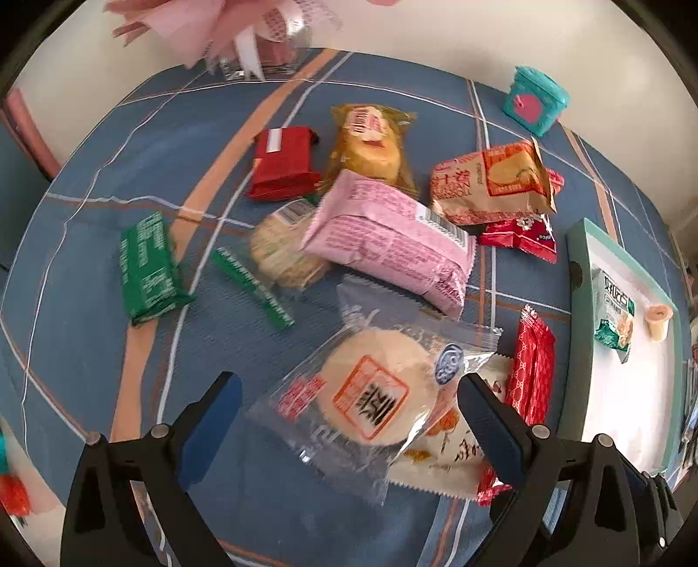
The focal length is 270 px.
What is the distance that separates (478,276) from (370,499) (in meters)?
0.157

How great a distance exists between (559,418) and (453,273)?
0.142m

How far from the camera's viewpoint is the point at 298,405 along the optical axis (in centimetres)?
11.3

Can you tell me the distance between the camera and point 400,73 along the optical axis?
0.265m

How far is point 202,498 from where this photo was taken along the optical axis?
110 millimetres

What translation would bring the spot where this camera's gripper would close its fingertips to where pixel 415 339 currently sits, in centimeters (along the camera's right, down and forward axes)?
(2.8, -1.8, -2.2)

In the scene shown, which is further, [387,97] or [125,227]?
[387,97]

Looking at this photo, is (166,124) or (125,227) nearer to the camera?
(125,227)

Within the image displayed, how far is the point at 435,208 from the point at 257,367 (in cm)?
14.7

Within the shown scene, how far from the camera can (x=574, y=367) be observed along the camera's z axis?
149 mm

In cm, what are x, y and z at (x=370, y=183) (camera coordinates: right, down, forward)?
(1.2, -6.1, 13.3)

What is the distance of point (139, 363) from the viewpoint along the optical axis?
0.438ft

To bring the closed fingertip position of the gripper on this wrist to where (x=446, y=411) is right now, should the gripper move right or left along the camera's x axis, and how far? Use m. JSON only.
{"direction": "right", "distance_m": 0.049}

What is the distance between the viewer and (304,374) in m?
0.117

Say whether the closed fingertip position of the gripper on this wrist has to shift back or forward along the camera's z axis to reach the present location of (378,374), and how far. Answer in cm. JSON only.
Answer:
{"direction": "back", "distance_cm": 3.3}

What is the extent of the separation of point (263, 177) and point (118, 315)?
0.475 ft

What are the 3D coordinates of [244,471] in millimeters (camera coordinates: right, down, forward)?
(-58, 96, 120)

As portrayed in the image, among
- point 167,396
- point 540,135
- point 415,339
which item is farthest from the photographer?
point 540,135

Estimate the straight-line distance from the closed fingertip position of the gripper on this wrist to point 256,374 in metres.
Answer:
0.052

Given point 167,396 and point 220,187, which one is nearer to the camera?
point 167,396

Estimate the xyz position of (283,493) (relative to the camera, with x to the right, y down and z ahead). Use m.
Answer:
(-0.036, 0.108, 0.117)

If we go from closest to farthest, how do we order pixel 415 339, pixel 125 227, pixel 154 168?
pixel 415 339 < pixel 125 227 < pixel 154 168

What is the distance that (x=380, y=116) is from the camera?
0.165m

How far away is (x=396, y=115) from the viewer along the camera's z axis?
180mm

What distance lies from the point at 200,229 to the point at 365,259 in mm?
125

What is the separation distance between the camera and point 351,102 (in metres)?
0.223

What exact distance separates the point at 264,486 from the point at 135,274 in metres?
0.148
